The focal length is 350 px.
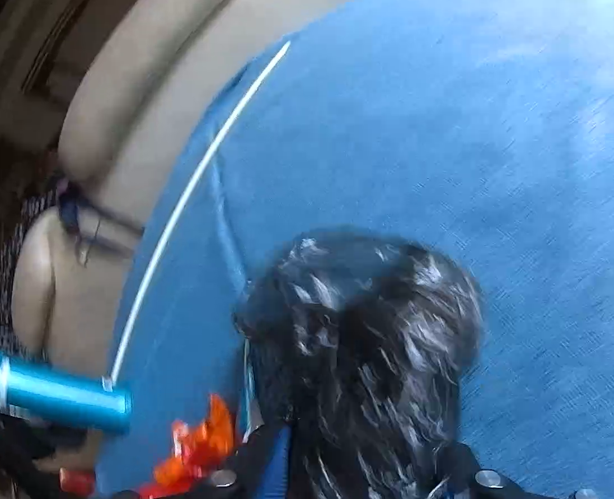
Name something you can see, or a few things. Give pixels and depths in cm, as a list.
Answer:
- black plastic bag (368, 376): 9.3 cm

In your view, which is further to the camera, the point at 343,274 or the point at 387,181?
the point at 387,181

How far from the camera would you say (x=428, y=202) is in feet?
0.515

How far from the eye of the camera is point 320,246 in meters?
0.135

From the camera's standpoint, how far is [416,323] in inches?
3.75

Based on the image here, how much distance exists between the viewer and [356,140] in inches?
8.66

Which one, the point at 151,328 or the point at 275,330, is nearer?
the point at 275,330

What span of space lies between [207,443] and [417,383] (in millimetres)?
127

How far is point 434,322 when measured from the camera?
97mm

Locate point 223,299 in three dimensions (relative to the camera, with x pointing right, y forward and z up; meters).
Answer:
(-0.064, 0.254, -0.036)

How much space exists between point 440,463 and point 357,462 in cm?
2.4

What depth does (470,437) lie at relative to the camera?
97 millimetres

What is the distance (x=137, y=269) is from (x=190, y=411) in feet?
1.102

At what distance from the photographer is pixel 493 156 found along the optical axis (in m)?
0.142

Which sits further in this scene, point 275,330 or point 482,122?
point 482,122

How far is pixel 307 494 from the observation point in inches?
3.44

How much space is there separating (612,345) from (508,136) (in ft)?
0.350

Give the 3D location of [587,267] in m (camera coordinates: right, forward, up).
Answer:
(0.099, 0.093, -0.001)
